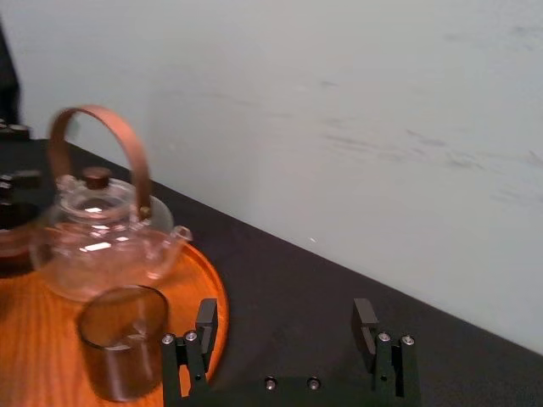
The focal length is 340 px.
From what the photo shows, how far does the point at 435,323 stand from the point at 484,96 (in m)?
0.248

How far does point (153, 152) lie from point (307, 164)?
332 mm

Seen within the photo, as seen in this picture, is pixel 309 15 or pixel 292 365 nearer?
pixel 292 365

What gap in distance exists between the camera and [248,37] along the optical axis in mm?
445

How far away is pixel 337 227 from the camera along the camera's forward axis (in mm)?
462

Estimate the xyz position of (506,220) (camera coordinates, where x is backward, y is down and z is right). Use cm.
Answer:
(-34.5, 1.2, 24.3)

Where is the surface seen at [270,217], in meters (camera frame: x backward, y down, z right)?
(-0.523, 0.014, -0.005)

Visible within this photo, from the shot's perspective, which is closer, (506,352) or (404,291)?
(506,352)

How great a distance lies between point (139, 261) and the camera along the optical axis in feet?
1.096

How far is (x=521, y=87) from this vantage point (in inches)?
12.00

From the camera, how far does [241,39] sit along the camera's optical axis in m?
0.451

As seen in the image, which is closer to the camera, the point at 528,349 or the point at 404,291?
the point at 528,349

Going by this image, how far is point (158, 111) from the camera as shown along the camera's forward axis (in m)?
0.594

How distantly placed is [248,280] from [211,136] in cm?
25.0

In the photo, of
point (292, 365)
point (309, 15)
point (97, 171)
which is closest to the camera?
point (292, 365)

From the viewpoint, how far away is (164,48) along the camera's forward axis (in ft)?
1.764

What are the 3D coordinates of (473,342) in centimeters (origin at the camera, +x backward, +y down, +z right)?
(-35.8, 14.5, 21.7)

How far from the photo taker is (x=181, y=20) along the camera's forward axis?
49.9 centimetres

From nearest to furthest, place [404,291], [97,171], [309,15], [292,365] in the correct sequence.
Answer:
[292,365]
[97,171]
[309,15]
[404,291]

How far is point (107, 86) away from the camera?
658 mm

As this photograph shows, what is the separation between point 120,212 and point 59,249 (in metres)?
0.066

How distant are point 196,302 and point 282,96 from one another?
11.11 inches

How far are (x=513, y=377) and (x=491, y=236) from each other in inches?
5.49
